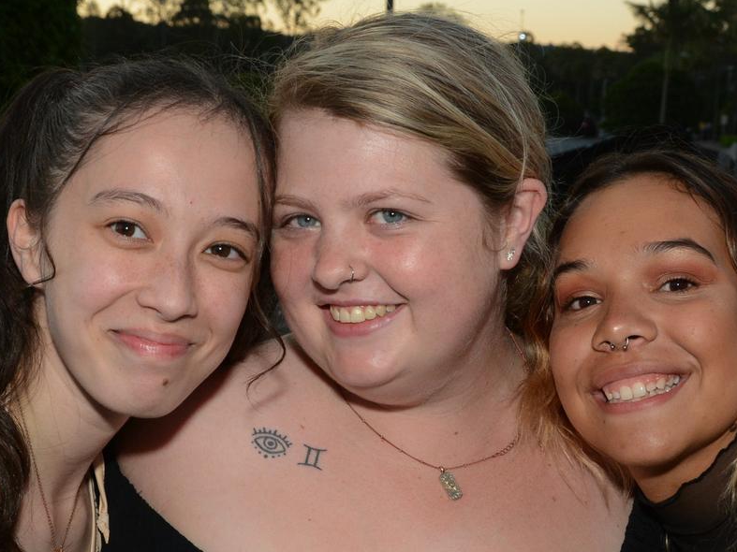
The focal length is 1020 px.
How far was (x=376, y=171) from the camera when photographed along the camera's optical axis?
7.39 ft

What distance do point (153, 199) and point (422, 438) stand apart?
98cm

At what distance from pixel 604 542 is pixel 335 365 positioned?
815 mm

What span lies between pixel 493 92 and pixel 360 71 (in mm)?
327

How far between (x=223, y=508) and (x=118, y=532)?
0.97 ft

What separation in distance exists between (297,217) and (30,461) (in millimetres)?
796

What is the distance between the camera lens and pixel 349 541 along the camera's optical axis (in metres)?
2.36

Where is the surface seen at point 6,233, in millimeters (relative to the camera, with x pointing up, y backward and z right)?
(95, -2299, -807)

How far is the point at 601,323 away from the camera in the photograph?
2.30 m

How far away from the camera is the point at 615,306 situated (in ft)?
7.56

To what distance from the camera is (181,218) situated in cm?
208

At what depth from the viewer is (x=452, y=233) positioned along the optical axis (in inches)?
91.0

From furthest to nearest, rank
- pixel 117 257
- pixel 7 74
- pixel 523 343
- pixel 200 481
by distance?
pixel 7 74, pixel 523 343, pixel 200 481, pixel 117 257

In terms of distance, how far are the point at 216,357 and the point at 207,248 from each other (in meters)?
0.24

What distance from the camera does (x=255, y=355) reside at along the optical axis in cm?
277

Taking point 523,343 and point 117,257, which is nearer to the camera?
point 117,257

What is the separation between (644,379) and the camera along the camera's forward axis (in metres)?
2.22

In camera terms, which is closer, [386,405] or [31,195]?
[31,195]

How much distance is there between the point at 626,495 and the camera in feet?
8.73

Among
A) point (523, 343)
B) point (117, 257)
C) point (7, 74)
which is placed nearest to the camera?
point (117, 257)

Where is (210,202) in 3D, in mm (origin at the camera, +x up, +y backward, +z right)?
(152, -2123, -327)

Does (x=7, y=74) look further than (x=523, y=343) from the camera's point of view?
Yes

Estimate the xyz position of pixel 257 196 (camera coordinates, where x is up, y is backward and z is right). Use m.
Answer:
(0.17, -2.26, -0.24)
